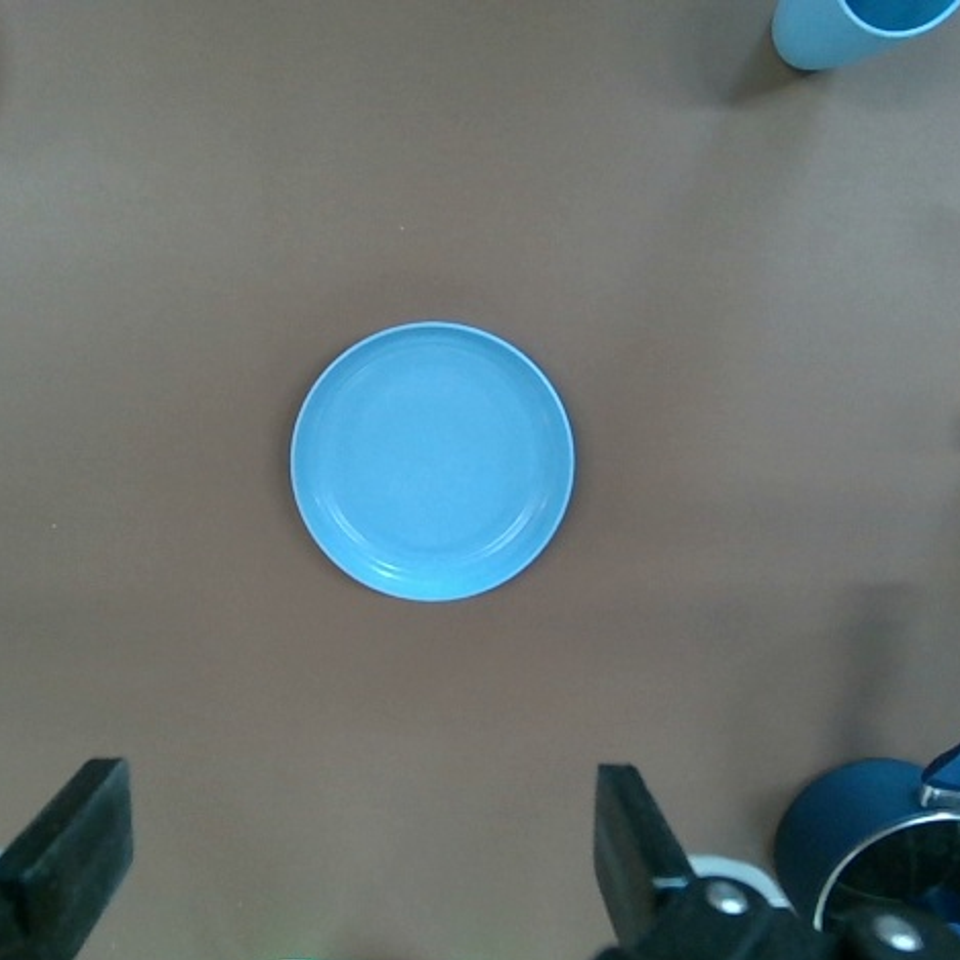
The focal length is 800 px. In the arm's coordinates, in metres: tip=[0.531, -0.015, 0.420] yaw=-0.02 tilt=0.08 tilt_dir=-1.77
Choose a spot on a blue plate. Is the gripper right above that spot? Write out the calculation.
Blue plate: at (432, 434)
Spot straight below the gripper: (410, 463)
Gap right in the image ≈ 0.018 m
Gap up in the image ≈ 0.020 m
Image right, in the arm's axes = (cos(yaw), sin(yaw)) = (cos(-0.02), sin(-0.02)) = (1.000, -0.020)
Image up, in the arm's axes = (-sin(yaw), cos(yaw)) = (0.020, 1.000)
Move = gap right × image right + gap up × image up = 0.018 × (1.000, -0.020) + 0.020 × (0.020, 1.000) = (0.018, 0.020) m
Target = tip + move = (0.531, -0.015) + (0.018, 0.020) = (0.549, 0.005) m
Length of the move = √(0.018² + 0.020²) = 0.027 m
Lined up (within 0.02 m)? 0.027 ≥ 0.02, so no
